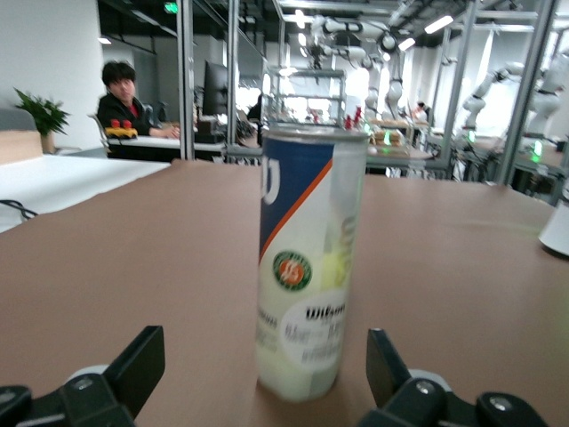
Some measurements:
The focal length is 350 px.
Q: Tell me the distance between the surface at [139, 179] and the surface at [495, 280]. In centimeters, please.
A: 91.8 centimeters.
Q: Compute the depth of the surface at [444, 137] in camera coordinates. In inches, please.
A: 77.6 inches.
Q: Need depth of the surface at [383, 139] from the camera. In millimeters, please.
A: 2119 millimeters.
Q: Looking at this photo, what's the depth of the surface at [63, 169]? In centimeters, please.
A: 110.7 centimeters.
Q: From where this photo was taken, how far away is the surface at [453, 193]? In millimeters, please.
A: 1053 millimeters.
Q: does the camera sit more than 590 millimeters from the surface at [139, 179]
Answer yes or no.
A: Yes.
